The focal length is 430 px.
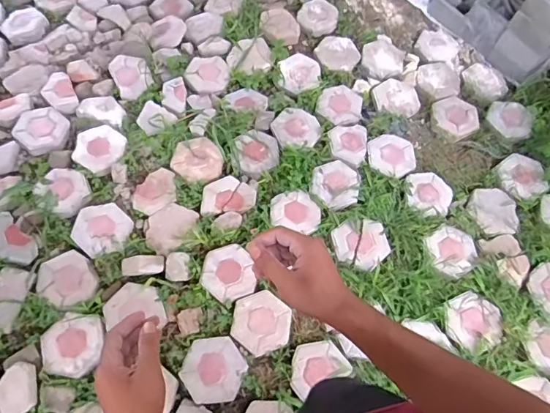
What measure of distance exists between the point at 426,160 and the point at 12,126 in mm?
1735

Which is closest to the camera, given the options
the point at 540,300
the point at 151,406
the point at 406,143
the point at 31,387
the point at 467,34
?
the point at 151,406

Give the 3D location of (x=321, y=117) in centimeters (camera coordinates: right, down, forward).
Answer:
(20.1, -38.4, 185.1)

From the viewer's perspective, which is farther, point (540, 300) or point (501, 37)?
point (501, 37)

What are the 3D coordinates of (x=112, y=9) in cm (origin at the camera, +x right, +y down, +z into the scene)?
(-79.0, -95.8, 208.8)

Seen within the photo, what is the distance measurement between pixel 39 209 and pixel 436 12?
2000 millimetres

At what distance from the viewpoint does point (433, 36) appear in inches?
80.64

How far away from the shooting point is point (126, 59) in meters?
1.873

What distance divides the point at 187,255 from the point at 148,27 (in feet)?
3.614

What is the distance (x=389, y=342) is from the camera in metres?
0.449

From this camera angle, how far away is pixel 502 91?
1.917 metres

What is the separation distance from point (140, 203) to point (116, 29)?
897mm

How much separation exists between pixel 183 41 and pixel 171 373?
143.9 cm

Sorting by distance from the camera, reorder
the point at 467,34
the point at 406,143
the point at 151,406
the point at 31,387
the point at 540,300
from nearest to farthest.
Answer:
the point at 151,406 < the point at 31,387 < the point at 540,300 < the point at 406,143 < the point at 467,34

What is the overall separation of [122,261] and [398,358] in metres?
1.314

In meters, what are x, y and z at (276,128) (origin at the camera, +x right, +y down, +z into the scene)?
(0.005, -0.326, 1.790)

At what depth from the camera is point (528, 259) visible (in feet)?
5.356

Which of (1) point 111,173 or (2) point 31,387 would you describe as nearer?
(2) point 31,387

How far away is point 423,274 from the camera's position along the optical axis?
1.583 metres

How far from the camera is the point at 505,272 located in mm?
1583

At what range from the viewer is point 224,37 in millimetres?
1949

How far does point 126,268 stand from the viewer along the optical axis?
1.560 metres

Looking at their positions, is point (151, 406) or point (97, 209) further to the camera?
point (97, 209)
